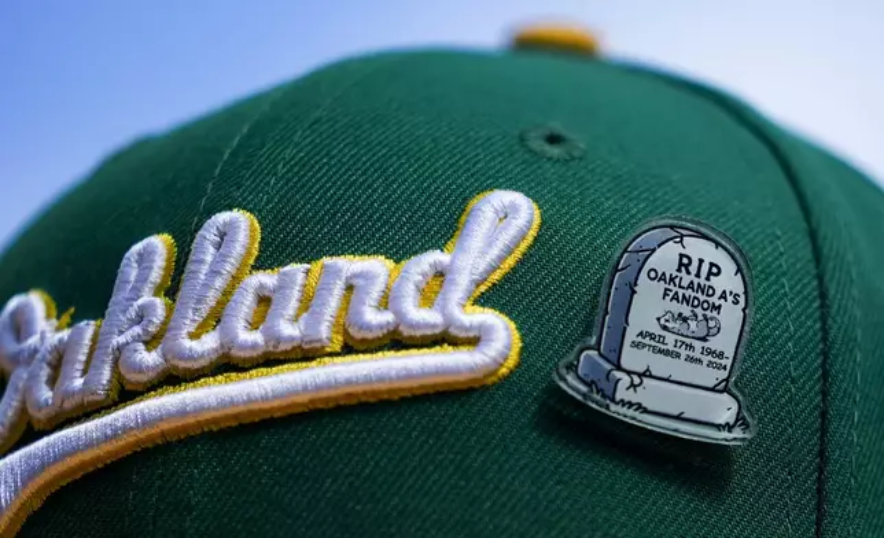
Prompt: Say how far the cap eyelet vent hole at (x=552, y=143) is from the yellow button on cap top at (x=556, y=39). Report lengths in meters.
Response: 0.115

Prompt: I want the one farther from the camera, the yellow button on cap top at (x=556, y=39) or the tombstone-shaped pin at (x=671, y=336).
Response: yellow button on cap top

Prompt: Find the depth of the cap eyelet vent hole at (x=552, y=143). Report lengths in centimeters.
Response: 28.8

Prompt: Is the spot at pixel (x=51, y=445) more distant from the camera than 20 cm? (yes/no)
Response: Yes.

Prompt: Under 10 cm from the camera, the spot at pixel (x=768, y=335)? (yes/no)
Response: No.

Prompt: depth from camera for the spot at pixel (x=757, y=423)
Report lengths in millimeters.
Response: 267

